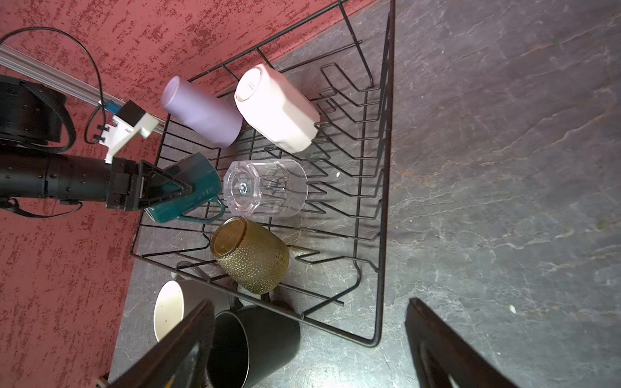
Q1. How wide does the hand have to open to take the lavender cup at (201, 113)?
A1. That'd be about 7 cm.

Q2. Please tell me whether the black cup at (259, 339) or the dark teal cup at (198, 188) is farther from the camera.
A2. My answer is the dark teal cup.

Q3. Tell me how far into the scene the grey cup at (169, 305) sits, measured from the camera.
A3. Roughly 35 cm from the viewpoint.

